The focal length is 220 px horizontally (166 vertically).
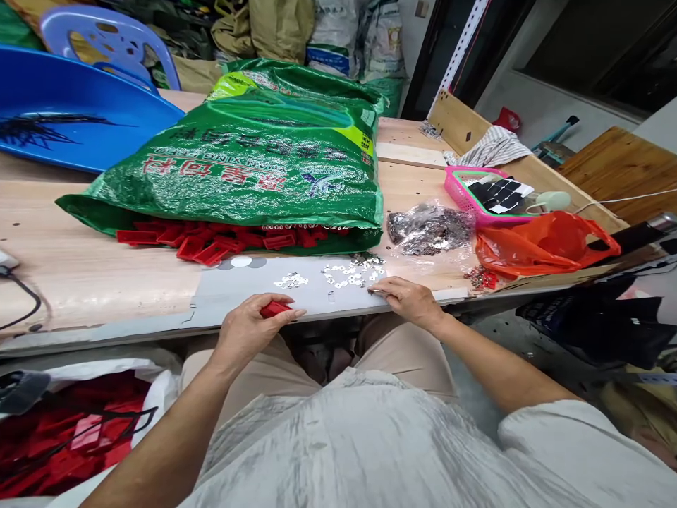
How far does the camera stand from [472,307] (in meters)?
0.756

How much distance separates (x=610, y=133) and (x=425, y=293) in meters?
1.377

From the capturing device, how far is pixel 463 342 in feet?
1.002

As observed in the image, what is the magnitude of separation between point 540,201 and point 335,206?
1.490 ft

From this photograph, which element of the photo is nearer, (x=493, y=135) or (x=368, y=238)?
(x=368, y=238)

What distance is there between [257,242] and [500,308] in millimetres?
796

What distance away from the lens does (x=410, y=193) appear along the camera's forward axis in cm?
64.3

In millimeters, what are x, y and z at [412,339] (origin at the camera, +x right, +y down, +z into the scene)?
(145, 219, 417)

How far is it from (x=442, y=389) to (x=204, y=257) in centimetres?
51.8

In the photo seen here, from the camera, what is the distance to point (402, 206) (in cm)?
59.2

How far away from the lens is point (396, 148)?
2.645ft

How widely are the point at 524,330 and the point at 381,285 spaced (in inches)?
44.68

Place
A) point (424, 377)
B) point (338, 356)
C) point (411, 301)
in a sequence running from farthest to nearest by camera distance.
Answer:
point (338, 356)
point (424, 377)
point (411, 301)

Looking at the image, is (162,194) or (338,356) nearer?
(162,194)

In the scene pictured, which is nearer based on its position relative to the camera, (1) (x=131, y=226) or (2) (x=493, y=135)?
(1) (x=131, y=226)

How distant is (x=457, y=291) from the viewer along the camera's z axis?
422 millimetres

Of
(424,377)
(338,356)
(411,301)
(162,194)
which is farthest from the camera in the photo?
(338,356)

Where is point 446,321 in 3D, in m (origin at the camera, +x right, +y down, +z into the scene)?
(0.170, 0.140, 0.327)

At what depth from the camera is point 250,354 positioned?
0.973 feet

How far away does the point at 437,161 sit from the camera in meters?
0.725

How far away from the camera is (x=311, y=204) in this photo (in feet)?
1.490

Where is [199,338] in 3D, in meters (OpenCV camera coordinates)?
(-0.244, 0.202, 0.465)

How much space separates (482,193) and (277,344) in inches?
26.66
